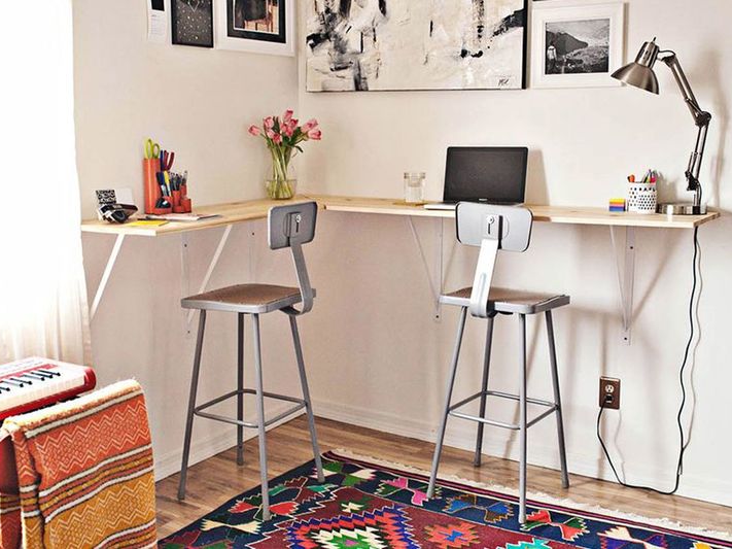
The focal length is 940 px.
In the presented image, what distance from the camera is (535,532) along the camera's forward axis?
3096 mm

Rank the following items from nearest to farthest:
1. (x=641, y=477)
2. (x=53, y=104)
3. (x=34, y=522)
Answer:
(x=34, y=522)
(x=53, y=104)
(x=641, y=477)

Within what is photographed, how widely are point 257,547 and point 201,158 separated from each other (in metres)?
1.48

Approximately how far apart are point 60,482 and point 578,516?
1816 millimetres

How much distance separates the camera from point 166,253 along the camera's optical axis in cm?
351

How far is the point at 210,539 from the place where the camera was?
3.06m

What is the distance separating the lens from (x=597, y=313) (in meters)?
3.51

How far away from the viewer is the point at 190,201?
11.5ft

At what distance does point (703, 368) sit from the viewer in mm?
3324

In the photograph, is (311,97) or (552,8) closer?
(552,8)

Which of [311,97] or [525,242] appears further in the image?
[311,97]

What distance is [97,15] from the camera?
3131mm

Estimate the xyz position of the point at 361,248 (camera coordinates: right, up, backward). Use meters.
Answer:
(-0.02, 0.11, -4.02)

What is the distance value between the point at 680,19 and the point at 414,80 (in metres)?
1.04

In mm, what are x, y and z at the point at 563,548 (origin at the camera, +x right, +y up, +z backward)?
(624, -865, -2987)

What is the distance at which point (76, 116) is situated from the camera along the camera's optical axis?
309cm

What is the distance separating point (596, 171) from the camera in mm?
3428

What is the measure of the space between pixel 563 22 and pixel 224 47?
1.29 m

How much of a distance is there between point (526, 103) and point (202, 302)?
1.40 metres

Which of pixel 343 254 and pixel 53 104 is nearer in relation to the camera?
pixel 53 104

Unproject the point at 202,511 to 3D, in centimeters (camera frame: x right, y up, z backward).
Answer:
(-57, -82, -328)

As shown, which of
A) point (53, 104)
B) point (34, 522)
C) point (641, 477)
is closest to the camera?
point (34, 522)

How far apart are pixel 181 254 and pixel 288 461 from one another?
0.91 metres
